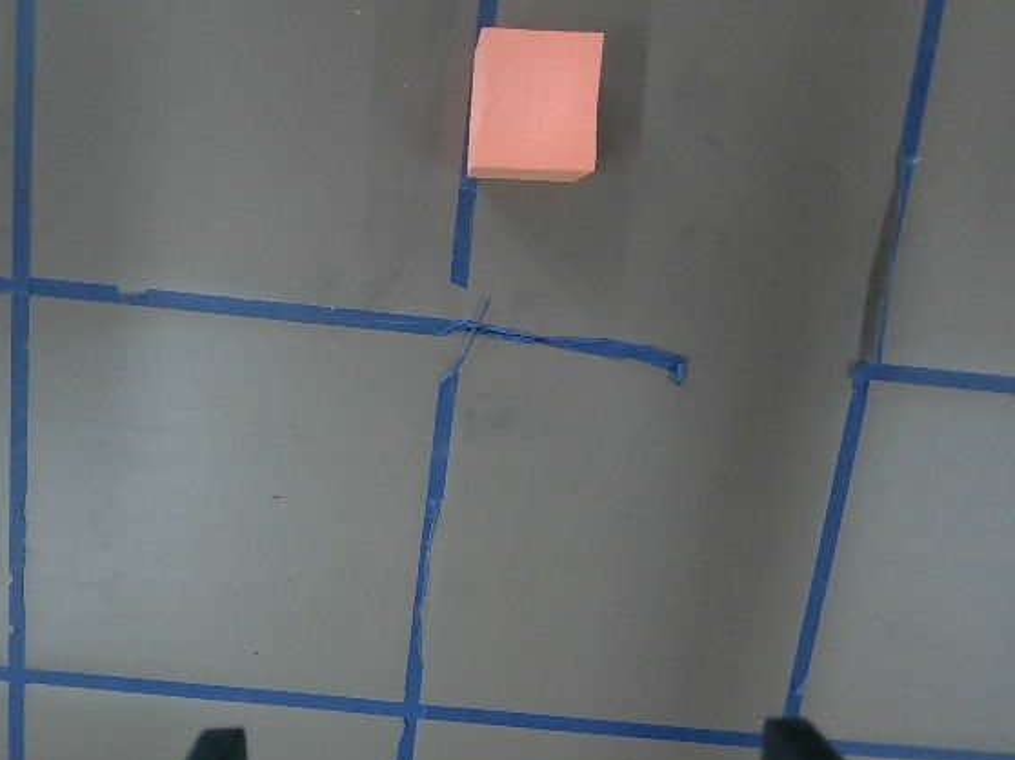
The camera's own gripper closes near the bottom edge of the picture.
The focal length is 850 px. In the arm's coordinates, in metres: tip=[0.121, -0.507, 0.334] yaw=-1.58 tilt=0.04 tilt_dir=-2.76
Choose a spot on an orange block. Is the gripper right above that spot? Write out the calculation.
Orange block: at (535, 77)
Where the gripper would land: (453, 458)
Offset right in the picture ≈ 0.041 m
Offset up in the picture ≈ 0.193 m
Picture right, in the arm's axes = (cos(yaw), sin(yaw)) = (cos(-1.58), sin(-1.58)) = (-0.009, -1.000)
Picture up, in the arm's axes = (-sin(yaw), cos(yaw)) = (1.000, -0.009)
Move = offset right × picture right + offset up × picture up = 0.041 × (-0.009, -1.000) + 0.193 × (1.000, -0.009) = (0.193, -0.043) m
New position = tip + move = (0.121, -0.507) + (0.193, -0.043) = (0.314, -0.550) m
Distance to move = √(0.193² + (-0.043)²) = 0.198 m
Lined up (within 0.02 m)? 0.198 ≥ 0.02, so no
